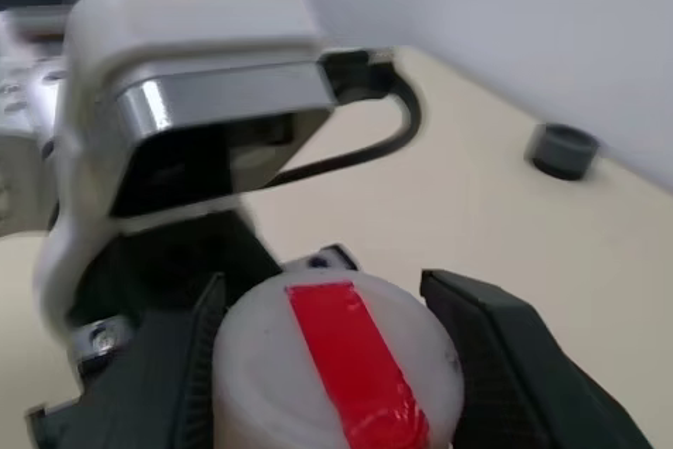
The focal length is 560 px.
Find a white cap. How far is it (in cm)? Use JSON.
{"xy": [333, 445], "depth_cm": 7.0}
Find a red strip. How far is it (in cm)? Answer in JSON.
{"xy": [383, 420], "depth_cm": 7.2}
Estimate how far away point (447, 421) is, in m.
0.076
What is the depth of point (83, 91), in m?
0.101
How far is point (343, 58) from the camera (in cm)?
14.1
